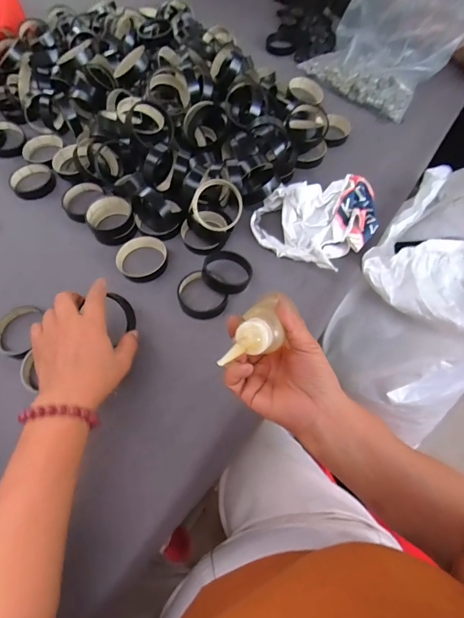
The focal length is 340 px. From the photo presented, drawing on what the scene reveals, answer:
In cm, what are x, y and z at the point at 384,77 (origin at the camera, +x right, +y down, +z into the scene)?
(29.5, -44.8, 66.0)

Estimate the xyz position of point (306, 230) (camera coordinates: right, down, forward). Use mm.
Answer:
(108, -113, 490)

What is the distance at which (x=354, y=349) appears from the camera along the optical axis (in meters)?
0.584

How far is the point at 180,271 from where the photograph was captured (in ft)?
1.596

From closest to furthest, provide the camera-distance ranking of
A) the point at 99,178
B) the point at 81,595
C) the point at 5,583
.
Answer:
the point at 5,583 → the point at 81,595 → the point at 99,178

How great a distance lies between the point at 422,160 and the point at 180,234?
0.428 metres

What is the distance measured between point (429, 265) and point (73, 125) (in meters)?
0.630

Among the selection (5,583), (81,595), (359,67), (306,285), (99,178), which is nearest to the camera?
(5,583)

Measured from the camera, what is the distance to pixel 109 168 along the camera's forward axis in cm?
58.0

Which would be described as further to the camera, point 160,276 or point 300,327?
point 160,276

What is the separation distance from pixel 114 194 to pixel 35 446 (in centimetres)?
37.7

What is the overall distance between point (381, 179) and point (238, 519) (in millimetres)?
587

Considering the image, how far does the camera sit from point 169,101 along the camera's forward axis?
0.574 meters

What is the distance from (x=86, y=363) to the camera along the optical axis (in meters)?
0.328

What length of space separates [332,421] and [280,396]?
50 millimetres

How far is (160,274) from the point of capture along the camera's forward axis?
48.9cm

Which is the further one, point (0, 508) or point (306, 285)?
point (306, 285)

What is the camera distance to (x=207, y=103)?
527 mm

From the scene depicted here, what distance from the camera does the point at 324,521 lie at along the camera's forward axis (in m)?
0.443

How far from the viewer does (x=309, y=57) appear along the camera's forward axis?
73.4 centimetres

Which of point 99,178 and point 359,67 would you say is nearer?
point 99,178

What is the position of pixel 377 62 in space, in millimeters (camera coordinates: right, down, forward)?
(287, -487, 673)
